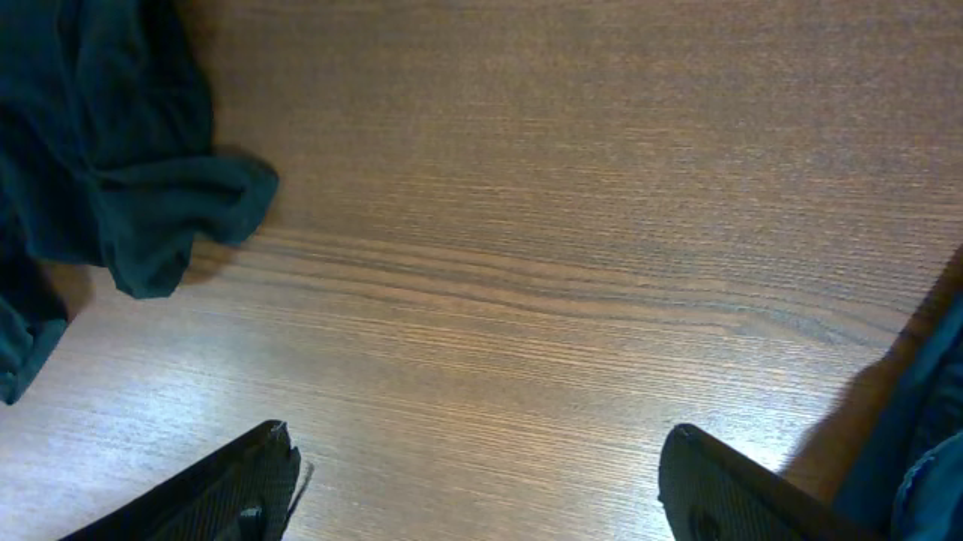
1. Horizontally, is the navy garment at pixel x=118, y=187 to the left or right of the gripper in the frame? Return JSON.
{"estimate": "left"}
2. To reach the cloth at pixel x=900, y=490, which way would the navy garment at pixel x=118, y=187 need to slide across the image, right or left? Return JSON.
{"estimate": "right"}
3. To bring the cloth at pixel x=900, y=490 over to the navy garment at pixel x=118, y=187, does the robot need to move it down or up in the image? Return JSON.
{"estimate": "up"}
